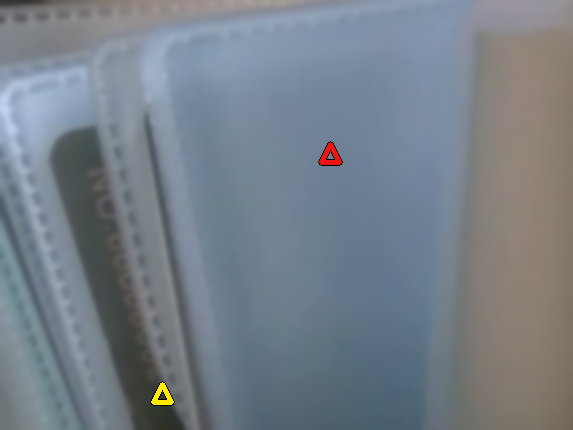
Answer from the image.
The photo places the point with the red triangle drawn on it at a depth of three inches.
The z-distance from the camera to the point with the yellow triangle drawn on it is four inches.
